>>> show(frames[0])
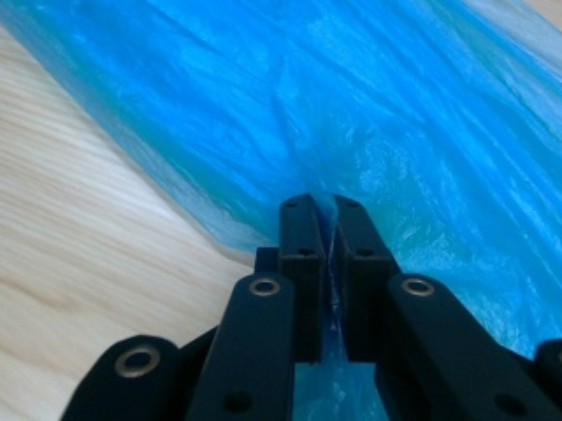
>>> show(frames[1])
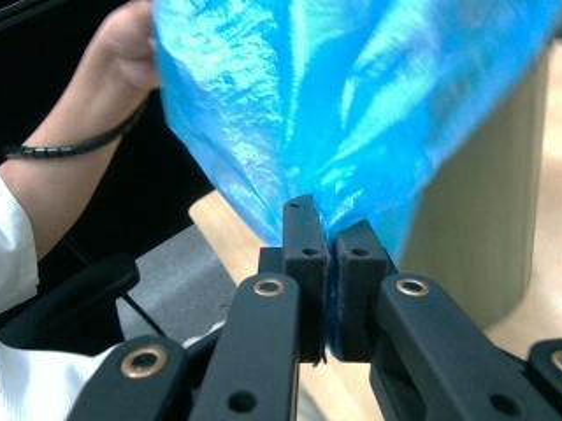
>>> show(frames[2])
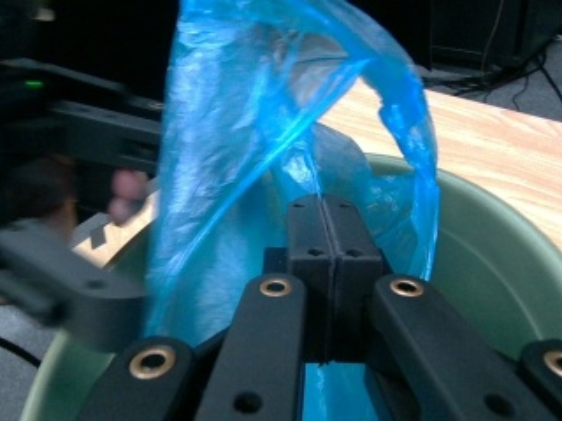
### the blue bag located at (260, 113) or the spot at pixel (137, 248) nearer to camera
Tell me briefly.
Going with the blue bag located at (260, 113).

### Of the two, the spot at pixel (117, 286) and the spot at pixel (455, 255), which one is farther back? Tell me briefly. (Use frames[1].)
the spot at pixel (117, 286)

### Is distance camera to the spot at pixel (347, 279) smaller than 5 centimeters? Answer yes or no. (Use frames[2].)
no

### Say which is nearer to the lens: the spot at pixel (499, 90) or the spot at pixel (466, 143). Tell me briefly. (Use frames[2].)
Closer: the spot at pixel (466, 143)

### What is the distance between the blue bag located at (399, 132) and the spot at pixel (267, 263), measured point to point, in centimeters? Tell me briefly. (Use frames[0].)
Best guess: 7.4 centimeters.

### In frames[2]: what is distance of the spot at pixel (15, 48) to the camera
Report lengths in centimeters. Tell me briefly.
Maybe 14.9 centimeters.

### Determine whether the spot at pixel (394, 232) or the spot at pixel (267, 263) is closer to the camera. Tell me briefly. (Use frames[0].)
Closer: the spot at pixel (267, 263)

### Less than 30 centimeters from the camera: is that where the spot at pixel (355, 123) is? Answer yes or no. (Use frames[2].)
no

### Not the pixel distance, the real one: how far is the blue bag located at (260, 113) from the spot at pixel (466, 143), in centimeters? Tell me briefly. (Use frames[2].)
43.6 centimeters or so.

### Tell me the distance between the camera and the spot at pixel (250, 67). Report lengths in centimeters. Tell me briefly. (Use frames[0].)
14.2 centimeters.

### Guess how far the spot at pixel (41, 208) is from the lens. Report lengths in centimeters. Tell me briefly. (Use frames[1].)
Its depth is about 40.6 centimeters.

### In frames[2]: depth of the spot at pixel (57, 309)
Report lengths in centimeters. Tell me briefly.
That's 8.5 centimeters.

